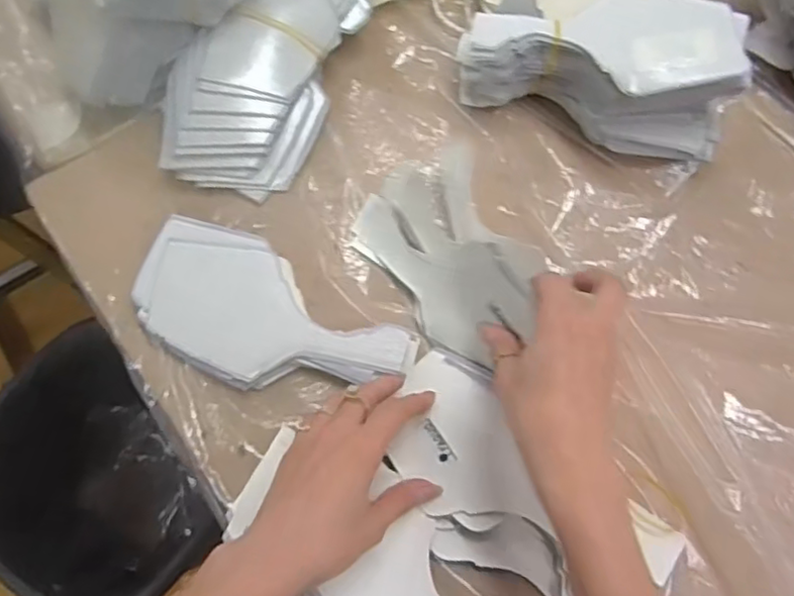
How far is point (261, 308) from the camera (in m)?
0.471
